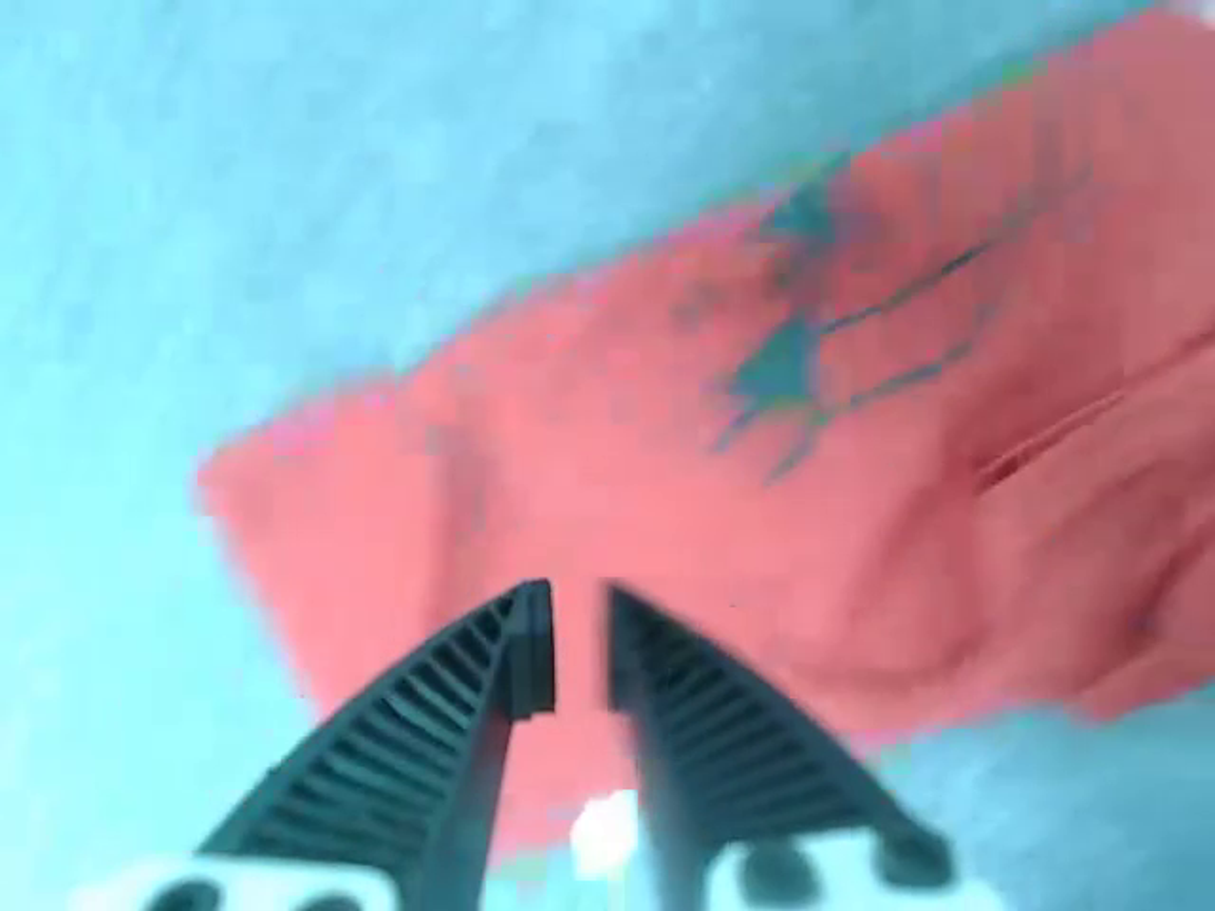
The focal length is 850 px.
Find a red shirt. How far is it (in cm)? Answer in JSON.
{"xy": [855, 473], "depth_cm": 22.5}
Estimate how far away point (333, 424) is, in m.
0.263
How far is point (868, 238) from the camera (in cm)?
22.2
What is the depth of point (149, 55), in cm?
27.6
